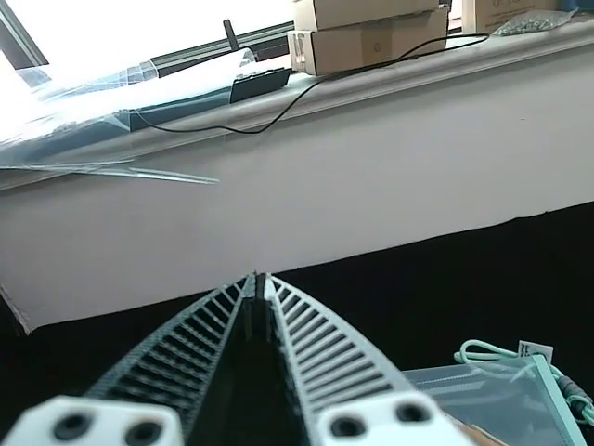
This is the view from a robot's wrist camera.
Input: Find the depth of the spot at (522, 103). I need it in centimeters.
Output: ~62.7 centimeters
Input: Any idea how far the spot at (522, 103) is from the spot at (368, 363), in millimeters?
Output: ~657 millimeters
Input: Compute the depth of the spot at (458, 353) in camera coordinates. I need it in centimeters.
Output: ~46.1 centimeters
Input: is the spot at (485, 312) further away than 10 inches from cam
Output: yes
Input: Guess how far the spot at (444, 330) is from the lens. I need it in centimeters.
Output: ~50.0 centimeters
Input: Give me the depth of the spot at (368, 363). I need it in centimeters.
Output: ~9.2 centimeters
